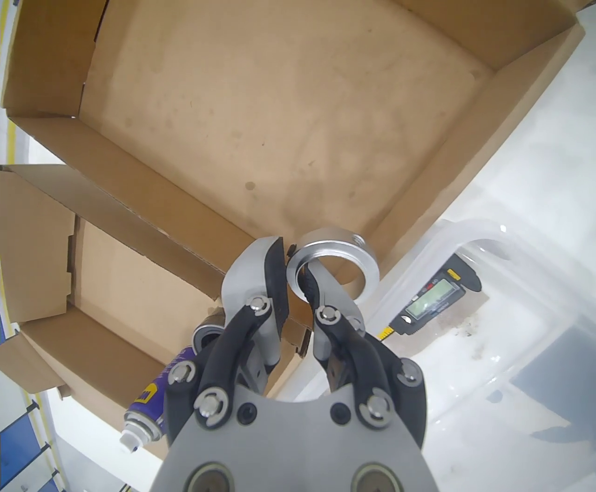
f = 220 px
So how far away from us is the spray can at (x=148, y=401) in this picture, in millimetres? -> around 206 millimetres
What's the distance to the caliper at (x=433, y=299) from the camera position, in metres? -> around 0.178 metres
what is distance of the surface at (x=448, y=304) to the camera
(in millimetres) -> around 177 millimetres
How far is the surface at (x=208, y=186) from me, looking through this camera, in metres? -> around 0.205 metres
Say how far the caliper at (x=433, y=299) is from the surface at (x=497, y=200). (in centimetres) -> around 8.9 centimetres
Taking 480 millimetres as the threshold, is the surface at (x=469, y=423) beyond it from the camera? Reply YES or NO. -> NO
